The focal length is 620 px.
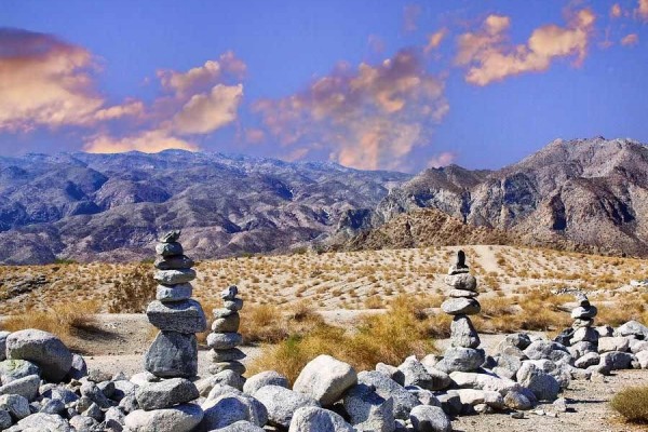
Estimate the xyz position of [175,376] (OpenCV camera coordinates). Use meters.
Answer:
(-2.22, 2.40, 9.20)

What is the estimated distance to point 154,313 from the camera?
927 cm

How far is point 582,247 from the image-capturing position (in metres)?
73.6

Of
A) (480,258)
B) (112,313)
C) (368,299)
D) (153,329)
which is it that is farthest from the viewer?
(480,258)

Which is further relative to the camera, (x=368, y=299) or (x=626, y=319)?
(x=368, y=299)

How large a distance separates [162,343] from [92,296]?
32.7 metres

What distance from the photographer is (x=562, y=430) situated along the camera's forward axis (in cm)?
1115

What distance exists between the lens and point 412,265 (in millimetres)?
51594

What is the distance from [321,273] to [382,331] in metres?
27.4

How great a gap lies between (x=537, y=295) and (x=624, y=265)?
2120 centimetres

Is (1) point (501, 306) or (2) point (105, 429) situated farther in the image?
(1) point (501, 306)

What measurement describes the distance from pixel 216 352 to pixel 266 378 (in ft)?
13.7

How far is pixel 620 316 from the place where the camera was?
2772 cm

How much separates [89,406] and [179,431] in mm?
3066

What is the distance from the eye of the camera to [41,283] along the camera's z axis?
1673 inches

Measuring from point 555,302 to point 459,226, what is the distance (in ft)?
142

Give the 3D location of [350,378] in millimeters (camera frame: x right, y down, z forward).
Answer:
(423, 2599, 9844)

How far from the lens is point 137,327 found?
22.8 meters

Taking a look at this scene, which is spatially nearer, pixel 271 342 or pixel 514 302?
pixel 271 342

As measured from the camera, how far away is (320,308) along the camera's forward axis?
32.3 meters

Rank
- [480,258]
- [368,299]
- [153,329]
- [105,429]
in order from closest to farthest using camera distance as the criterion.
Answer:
[105,429] < [153,329] < [368,299] < [480,258]

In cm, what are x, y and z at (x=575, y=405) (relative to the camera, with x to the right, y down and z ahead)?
(541, 408, 1326)

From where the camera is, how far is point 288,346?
14539 millimetres
